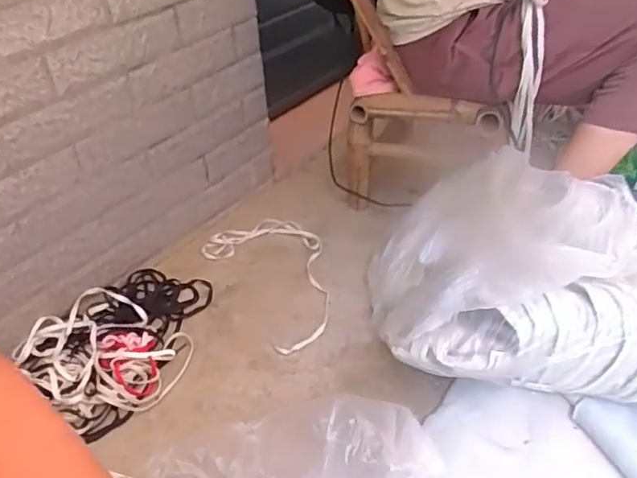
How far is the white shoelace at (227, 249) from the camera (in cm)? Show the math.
Edge pixels: (224, 230), (310, 343)
True size ≈ 25.4 cm
Apparent size = √((310 - 224)² + (343 - 230)²) = 142 px
Focal length ≈ 580 px
Distance = focal length · true size / apparent size = 580 · 25.4 / 142 = 103.7 cm
